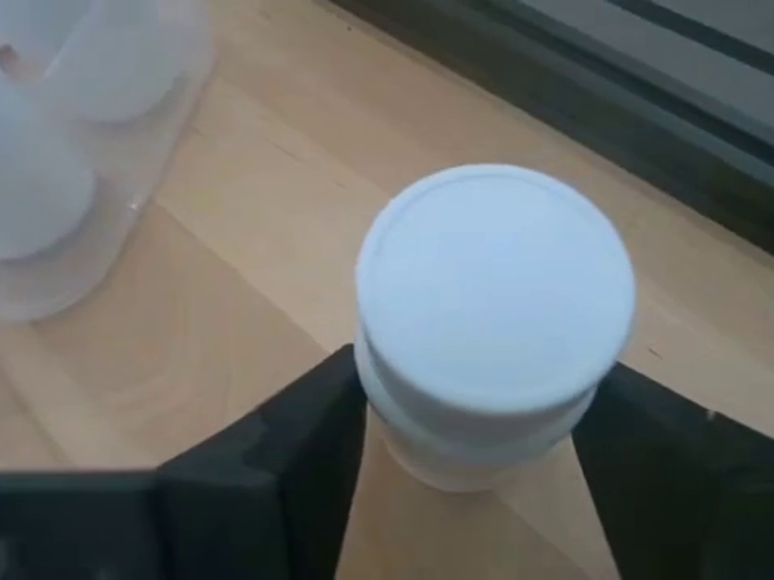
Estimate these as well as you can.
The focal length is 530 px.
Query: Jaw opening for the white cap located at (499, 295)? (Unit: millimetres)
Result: 37 millimetres
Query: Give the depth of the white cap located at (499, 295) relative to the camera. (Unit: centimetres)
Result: 7.3 centimetres
